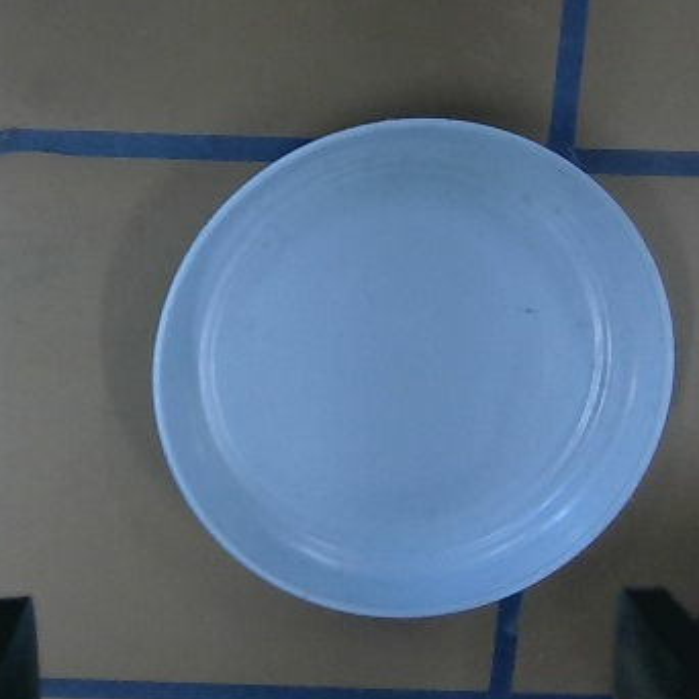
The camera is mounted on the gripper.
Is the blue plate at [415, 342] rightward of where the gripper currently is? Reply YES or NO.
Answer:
YES
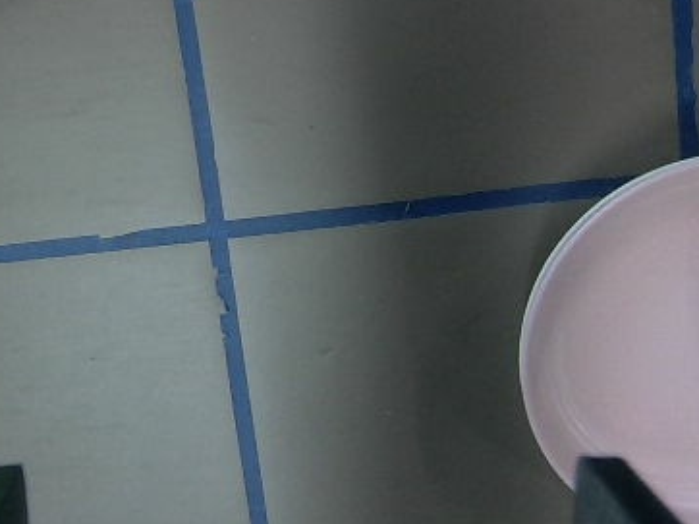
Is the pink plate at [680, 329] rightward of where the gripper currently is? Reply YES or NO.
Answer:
YES
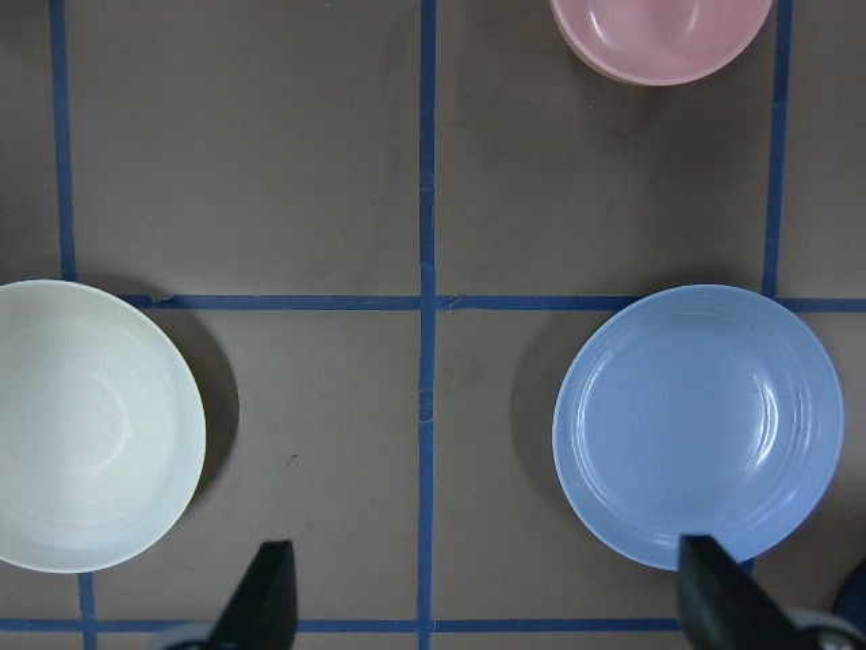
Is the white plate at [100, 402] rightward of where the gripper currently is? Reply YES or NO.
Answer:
NO
